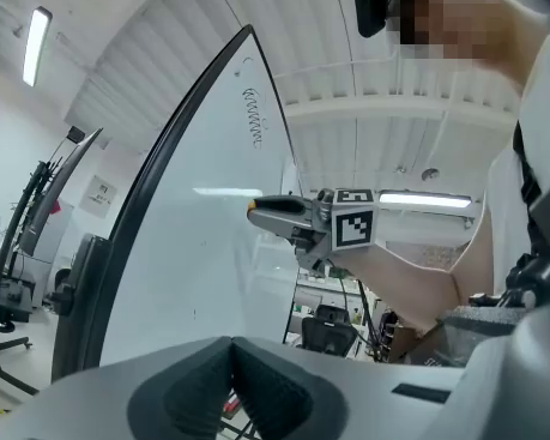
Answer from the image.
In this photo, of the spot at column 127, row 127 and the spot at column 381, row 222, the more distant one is the spot at column 381, row 222.
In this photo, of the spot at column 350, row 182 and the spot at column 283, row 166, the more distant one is the spot at column 350, row 182.
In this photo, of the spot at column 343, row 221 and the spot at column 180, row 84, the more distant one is the spot at column 180, row 84.
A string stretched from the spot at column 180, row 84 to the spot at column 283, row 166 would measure 1.86 metres.
